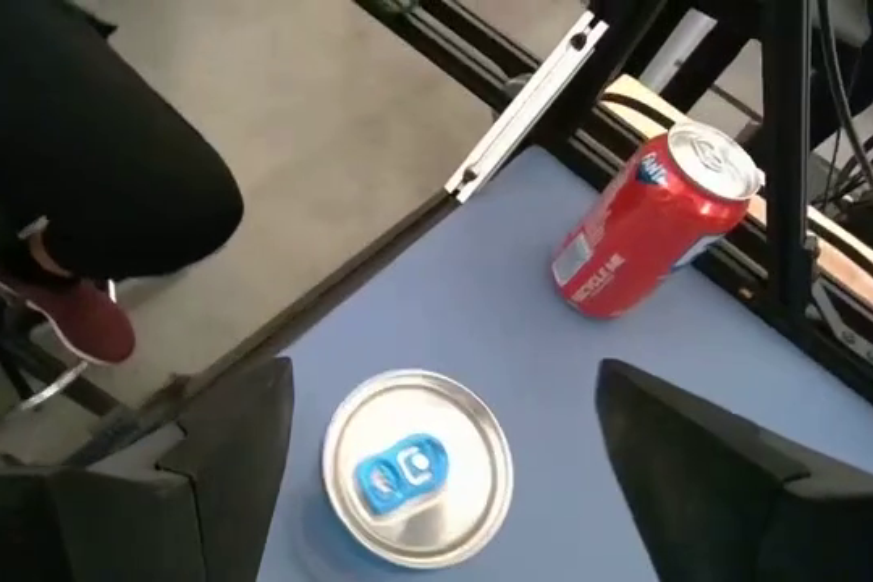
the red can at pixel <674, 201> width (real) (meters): 0.062
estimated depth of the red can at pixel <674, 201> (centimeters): 26.6
